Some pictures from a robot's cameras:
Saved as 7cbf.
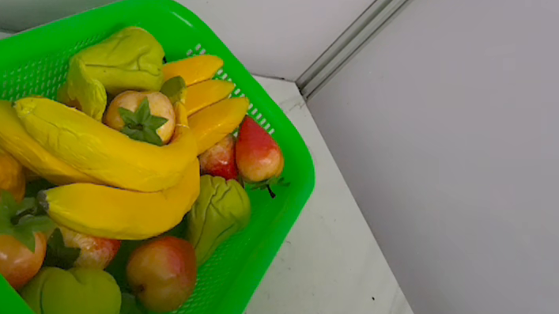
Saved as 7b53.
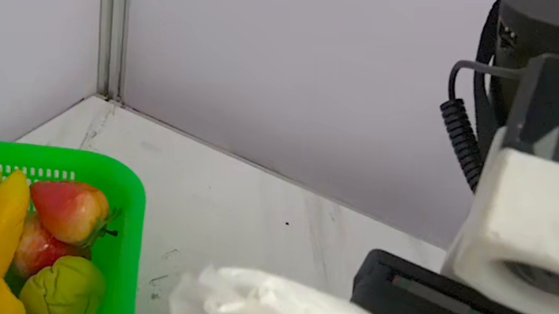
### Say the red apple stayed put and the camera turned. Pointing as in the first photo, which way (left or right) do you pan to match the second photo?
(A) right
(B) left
(A) right

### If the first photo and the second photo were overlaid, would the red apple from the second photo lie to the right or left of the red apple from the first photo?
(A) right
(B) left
(B) left

